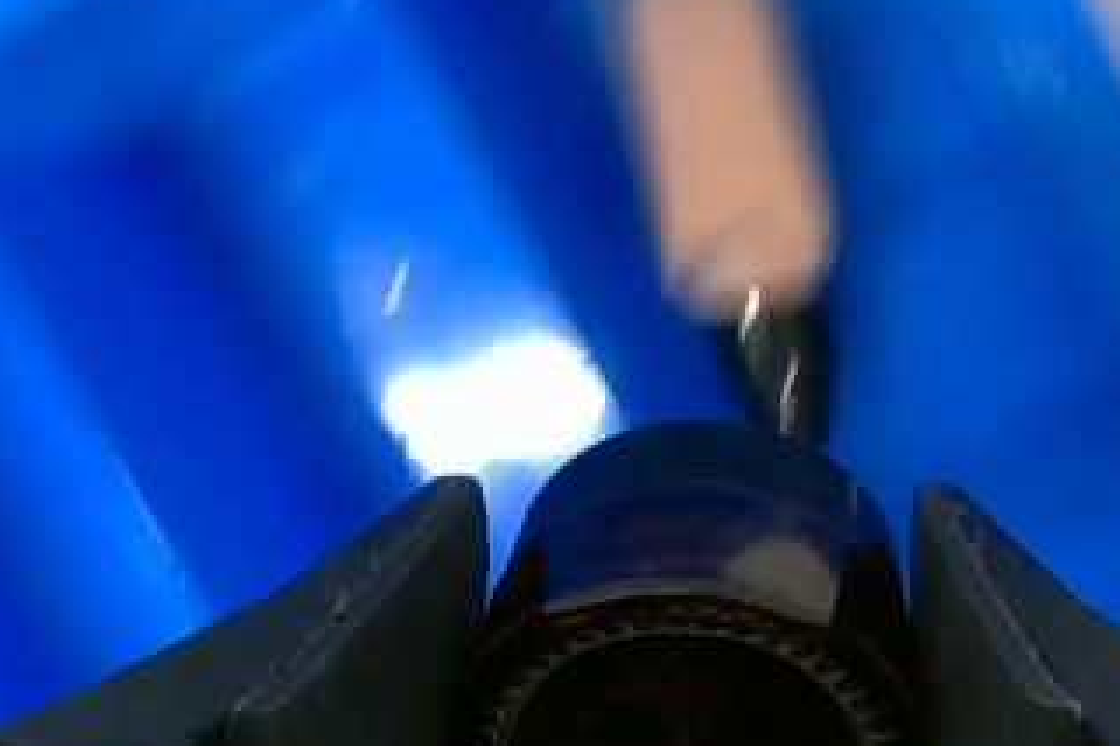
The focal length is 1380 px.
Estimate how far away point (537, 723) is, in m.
0.125
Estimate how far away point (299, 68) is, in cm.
27.5
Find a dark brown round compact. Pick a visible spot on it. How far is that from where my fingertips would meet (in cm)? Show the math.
Where the fingertips would meet: pixel (694, 513), depth ≈ 14.9 cm
Dark brown round compact: pixel (691, 716), depth ≈ 12.5 cm
Ahead = object depth − fingertip depth = 12.5 − 14.9 = -2.4 cm
Right of the fingertips ≈ 0.1 cm
Down from the fingertips ≈ 1.5 cm
Total distance = √(ahead² + right² + down²) = √((-2.4)² + 0.1² + 1.5²) = 2.8 cm
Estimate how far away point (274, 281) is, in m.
0.282
